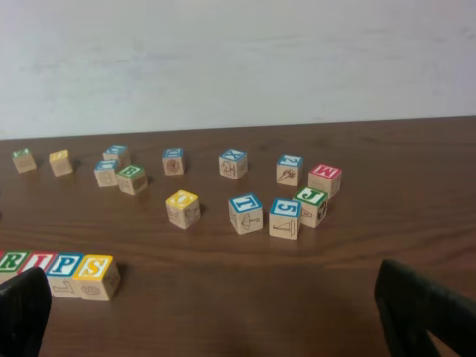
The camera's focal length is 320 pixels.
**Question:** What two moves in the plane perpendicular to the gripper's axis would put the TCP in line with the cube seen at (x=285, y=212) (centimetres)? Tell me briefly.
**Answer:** The gripper should go 8.1 centimeters right and 10.3 centimeters down.

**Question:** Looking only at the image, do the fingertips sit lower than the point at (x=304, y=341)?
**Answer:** No.

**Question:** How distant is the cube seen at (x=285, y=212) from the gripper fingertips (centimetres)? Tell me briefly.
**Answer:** Approximately 25.6 centimeters.

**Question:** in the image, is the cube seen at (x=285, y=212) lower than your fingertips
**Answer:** No.

